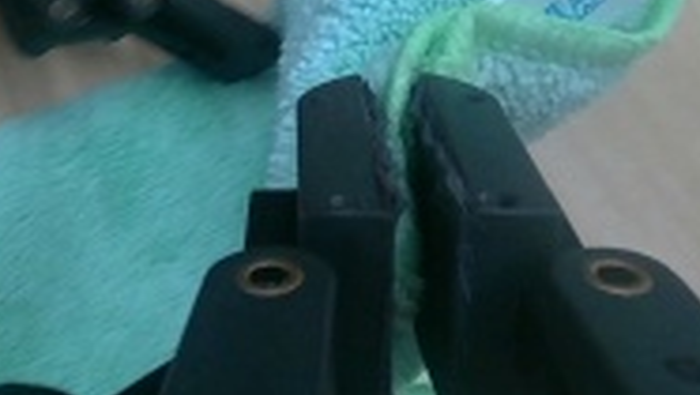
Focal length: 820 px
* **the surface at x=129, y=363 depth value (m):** 0.195
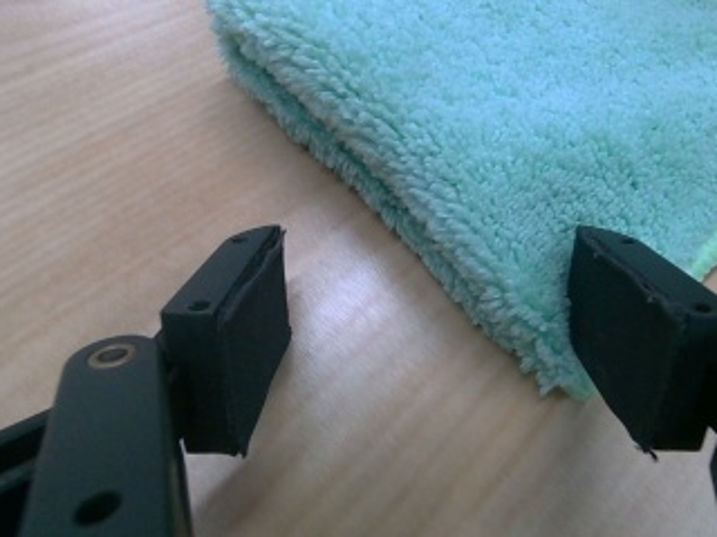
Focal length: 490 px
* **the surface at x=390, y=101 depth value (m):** 0.111
